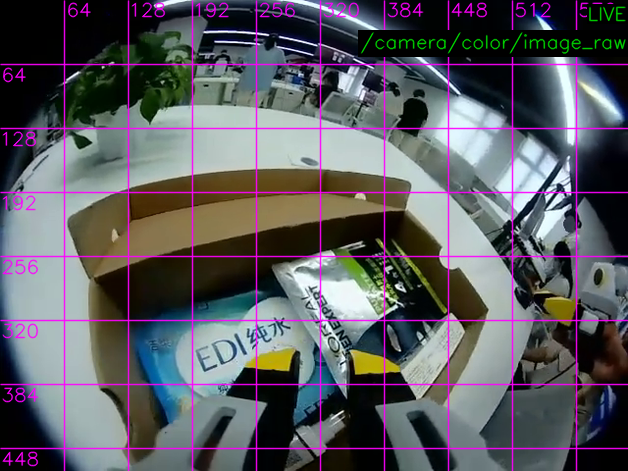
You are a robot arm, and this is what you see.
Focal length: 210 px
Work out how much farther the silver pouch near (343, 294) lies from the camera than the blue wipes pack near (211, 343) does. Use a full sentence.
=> The silver pouch near (343, 294) is more remote from the camera than the blue wipes pack near (211, 343) by 4.5 cm.
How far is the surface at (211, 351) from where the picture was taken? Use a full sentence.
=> As far as I can tell, the surface at (211, 351) is 11.8 cm from the camera.
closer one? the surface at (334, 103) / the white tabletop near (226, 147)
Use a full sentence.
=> In the comparison between the surface at (334, 103) and the white tabletop near (226, 147), the closer to the camera is the white tabletop near (226, 147).
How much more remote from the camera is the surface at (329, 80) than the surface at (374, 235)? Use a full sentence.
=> The additional distance from the camera to the surface at (329, 80), beyond the surface at (374, 235), is 166.5 cm.
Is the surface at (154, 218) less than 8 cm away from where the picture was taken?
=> No
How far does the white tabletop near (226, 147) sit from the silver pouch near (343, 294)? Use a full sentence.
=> As the crow flies, the silver pouch near (343, 294) to the white tabletop near (226, 147) is 41.2 cm.
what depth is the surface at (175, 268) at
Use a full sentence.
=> Relative to the camera, the surface at (175, 268) sits at a depth of 10.3 cm.
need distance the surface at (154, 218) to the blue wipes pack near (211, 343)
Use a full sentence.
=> Taking depth into account, the surface at (154, 218) and the blue wipes pack near (211, 343) are 15.2 cm apart.
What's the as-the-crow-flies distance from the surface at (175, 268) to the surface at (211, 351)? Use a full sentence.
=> The 3D distance between the surface at (175, 268) and the surface at (211, 351) comes to 6.3 cm.
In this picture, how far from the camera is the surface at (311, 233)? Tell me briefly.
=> The surface at (311, 233) is at a depth of 15.9 cm.
